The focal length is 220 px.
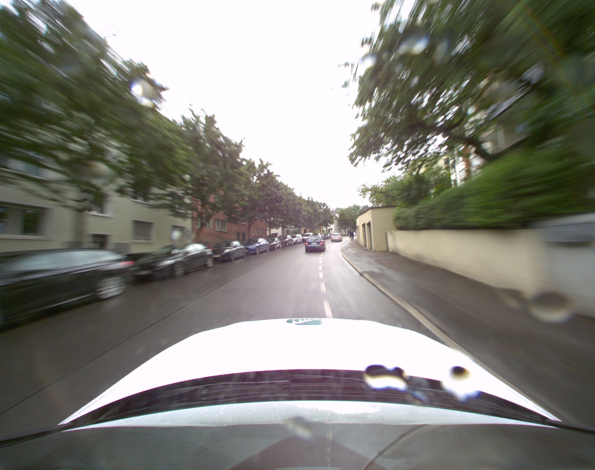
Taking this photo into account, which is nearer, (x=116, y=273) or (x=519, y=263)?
(x=519, y=263)

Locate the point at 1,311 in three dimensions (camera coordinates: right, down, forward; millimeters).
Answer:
(-5225, 1339, 3873)

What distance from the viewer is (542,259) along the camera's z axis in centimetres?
408

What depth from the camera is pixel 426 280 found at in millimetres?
6201

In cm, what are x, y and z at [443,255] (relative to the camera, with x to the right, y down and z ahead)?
(483, 73, 761)

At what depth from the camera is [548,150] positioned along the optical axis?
425 cm

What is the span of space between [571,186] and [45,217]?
18.5m

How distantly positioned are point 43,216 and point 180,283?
10848 mm

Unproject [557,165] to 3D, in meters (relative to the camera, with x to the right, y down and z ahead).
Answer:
(4.50, -1.18, 3.91)

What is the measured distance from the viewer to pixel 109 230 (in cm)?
1345

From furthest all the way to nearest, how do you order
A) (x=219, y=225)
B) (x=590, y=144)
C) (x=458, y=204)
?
1. (x=219, y=225)
2. (x=458, y=204)
3. (x=590, y=144)

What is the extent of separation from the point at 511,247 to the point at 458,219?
5.13ft

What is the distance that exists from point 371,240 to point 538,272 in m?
12.6

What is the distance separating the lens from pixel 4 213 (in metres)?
12.1

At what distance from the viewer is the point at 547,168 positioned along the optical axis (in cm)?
385

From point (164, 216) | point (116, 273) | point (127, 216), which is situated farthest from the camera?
point (164, 216)

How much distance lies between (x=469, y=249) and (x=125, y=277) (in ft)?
33.0

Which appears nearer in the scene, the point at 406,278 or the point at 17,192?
the point at 406,278

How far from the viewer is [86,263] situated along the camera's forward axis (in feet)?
19.6

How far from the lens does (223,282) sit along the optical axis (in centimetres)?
738

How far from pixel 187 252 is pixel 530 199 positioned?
36.7 ft

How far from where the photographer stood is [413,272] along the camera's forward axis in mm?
7405

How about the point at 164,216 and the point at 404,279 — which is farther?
the point at 164,216
